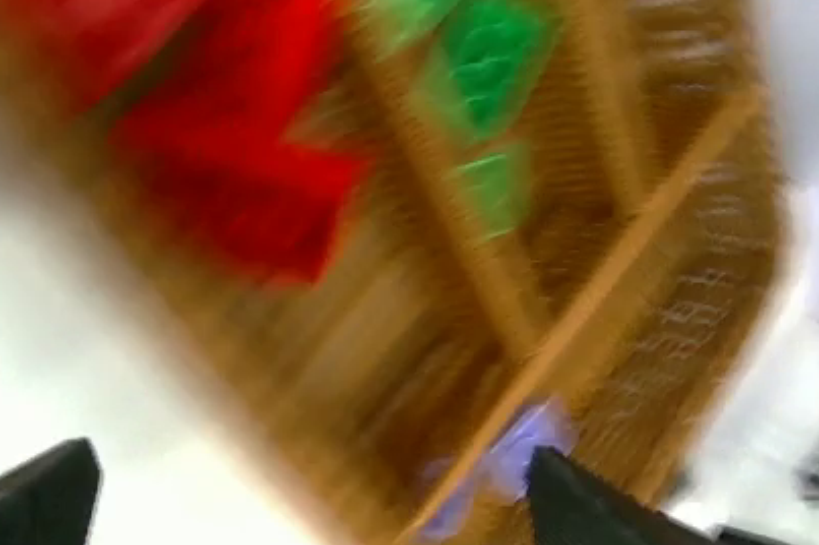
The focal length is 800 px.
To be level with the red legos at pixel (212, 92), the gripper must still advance 4.7 in.
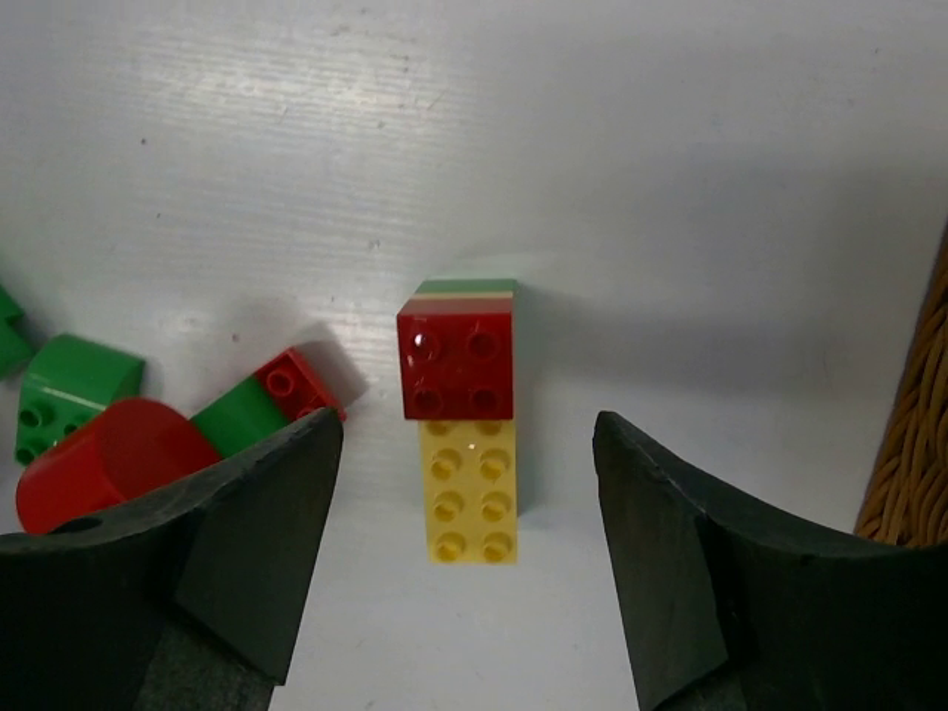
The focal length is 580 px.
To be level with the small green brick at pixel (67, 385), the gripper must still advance 1.5 in.
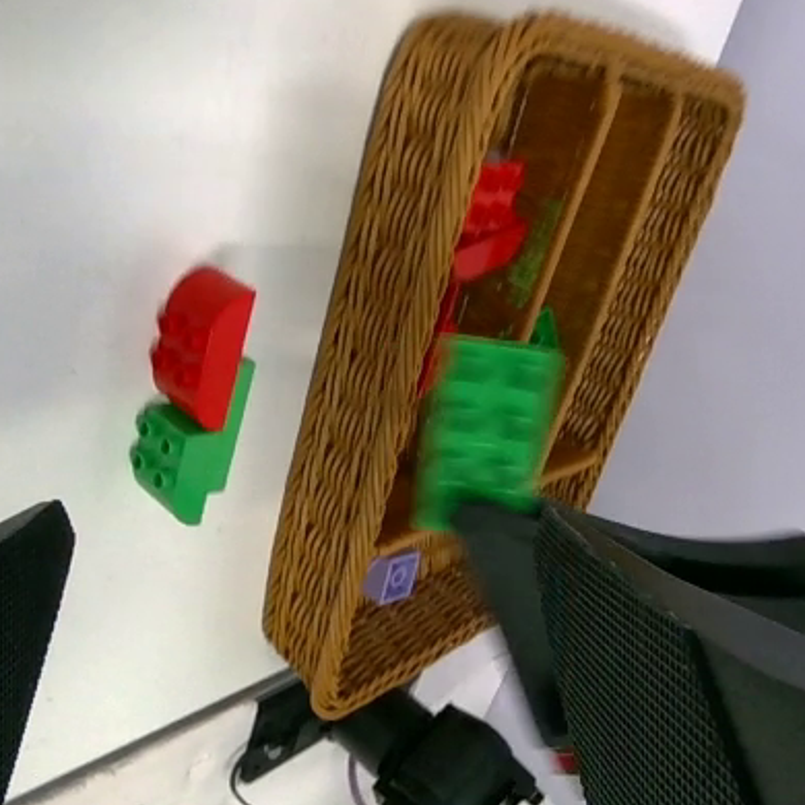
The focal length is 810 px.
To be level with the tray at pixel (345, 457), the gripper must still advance 6.6 in.
